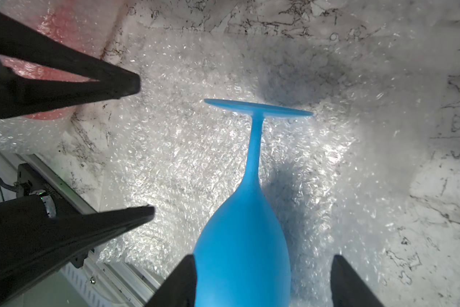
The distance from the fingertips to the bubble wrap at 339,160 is 11.7 centimeters.
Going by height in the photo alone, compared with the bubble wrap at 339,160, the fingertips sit lower.
